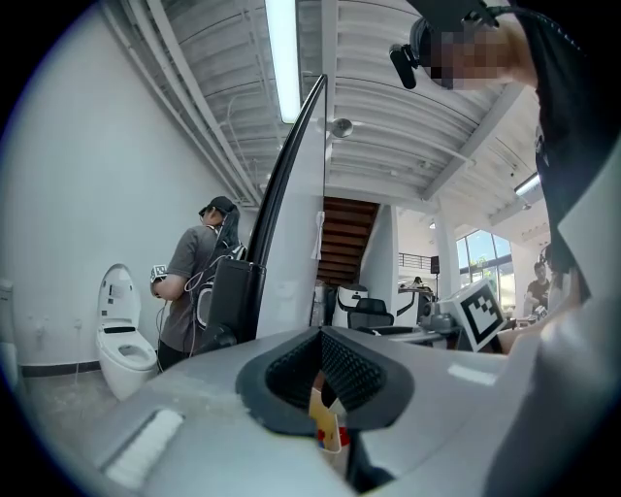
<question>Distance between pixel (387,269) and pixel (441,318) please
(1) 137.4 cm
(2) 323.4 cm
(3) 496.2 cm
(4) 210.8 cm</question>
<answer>4</answer>
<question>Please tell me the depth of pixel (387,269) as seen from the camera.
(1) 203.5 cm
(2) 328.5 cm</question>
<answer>1</answer>
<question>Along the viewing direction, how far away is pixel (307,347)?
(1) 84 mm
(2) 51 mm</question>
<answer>1</answer>
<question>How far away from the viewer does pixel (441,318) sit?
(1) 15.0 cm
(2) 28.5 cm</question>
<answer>1</answer>
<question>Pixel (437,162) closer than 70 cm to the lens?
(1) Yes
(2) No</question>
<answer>2</answer>
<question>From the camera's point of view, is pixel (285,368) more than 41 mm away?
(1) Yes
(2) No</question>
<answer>1</answer>
